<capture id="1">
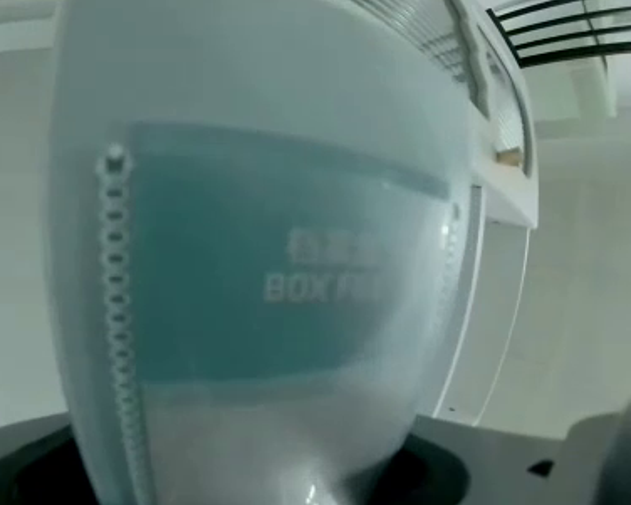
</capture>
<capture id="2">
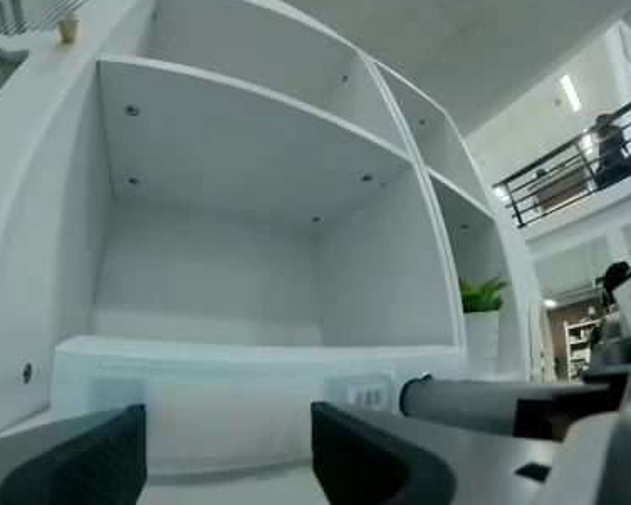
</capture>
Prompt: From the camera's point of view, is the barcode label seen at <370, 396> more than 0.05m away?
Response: yes

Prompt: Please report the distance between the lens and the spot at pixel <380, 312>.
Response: approx. 0.374m

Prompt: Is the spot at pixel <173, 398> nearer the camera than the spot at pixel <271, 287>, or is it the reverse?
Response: the spot at pixel <173, 398>

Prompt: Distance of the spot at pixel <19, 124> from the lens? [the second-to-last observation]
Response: approx. 0.153m

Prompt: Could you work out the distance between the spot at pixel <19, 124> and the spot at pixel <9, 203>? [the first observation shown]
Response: approx. 0.102m

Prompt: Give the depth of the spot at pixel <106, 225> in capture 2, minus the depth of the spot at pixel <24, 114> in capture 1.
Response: 0.140m

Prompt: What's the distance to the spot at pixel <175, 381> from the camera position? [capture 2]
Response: approx. 0.079m

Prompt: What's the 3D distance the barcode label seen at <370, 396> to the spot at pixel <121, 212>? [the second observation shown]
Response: approx. 0.420m

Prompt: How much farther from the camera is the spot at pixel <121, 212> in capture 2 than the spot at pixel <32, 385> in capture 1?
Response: 0.158m

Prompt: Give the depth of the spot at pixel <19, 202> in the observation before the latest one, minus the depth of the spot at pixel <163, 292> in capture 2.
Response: -0.165m

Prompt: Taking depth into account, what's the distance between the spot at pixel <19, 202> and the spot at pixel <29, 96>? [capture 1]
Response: approx. 0.140m

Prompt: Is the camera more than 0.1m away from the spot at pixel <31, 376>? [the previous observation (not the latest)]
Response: yes

